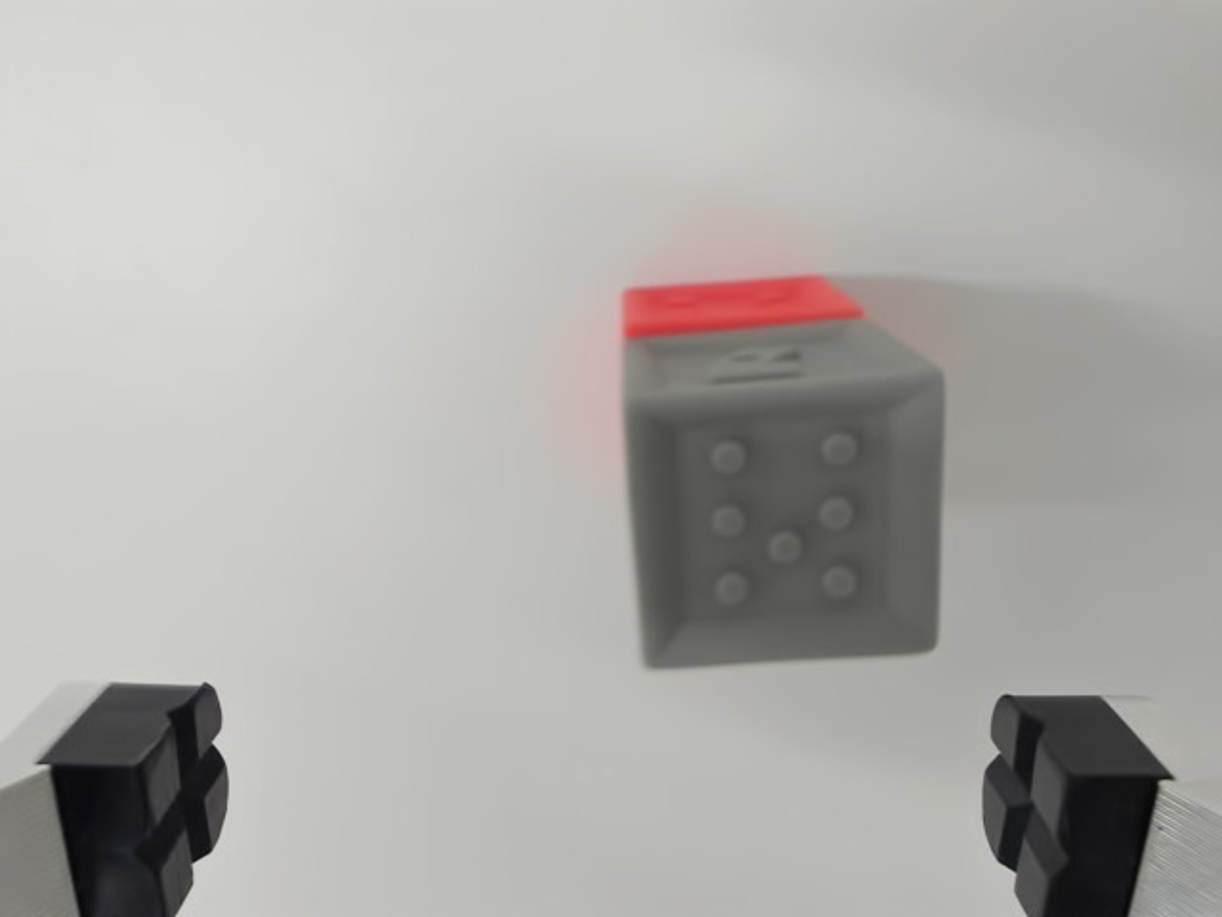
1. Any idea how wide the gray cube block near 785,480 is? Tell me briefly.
55 mm, roughly.
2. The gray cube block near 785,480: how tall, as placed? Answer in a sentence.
Its top is 105 mm up.
